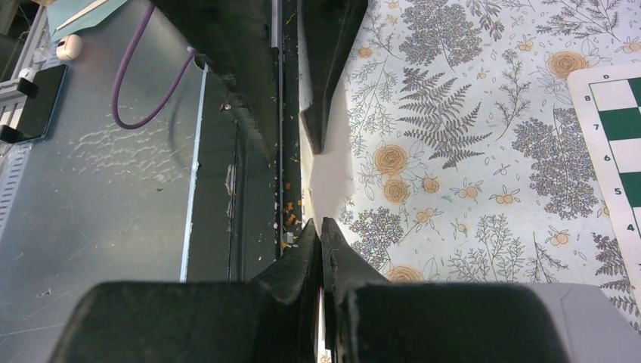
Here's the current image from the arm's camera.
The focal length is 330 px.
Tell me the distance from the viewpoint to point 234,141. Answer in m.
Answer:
0.461 m
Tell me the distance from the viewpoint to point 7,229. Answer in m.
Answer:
0.513 m
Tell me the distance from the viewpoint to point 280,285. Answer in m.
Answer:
0.075 m
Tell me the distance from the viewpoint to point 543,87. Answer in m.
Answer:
0.382 m
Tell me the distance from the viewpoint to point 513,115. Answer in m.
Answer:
0.379 m
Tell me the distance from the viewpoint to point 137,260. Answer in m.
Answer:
0.432 m
